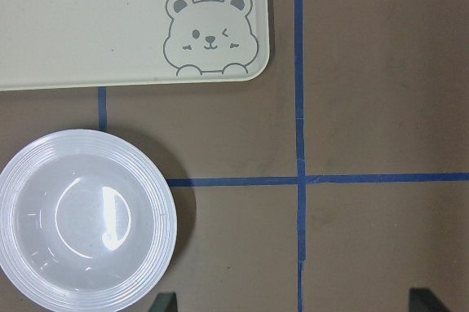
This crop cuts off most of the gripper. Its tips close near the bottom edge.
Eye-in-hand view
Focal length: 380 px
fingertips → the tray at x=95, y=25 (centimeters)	43.4
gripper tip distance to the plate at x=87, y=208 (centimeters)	38.8
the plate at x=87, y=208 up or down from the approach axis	down
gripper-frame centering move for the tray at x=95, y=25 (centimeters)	21.8 to the left / 19.0 up
